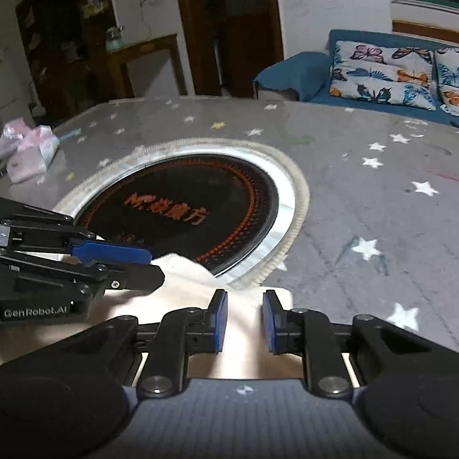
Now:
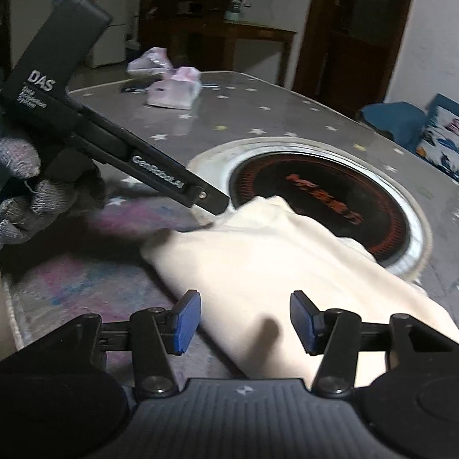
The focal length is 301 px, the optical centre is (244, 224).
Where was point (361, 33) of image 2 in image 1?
[238, 6]
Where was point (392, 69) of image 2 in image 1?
[279, 27]
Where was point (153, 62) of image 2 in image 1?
[9, 139]
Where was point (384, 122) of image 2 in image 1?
[282, 80]
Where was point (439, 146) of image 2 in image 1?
[351, 79]
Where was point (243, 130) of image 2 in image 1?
[90, 169]
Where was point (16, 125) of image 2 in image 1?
out of view
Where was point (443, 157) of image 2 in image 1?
[360, 87]
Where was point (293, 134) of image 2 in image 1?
[141, 146]
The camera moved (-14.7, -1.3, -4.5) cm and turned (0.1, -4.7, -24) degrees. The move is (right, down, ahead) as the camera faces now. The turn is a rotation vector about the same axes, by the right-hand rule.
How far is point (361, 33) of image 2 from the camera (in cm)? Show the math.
In image 1: (238, 6)
Lens distortion: too large to triangulate
Depth ≈ 208.1 cm
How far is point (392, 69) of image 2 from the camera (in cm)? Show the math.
In image 1: (279, 27)
Lens distortion: too large to triangulate
Depth ≈ 179.5 cm
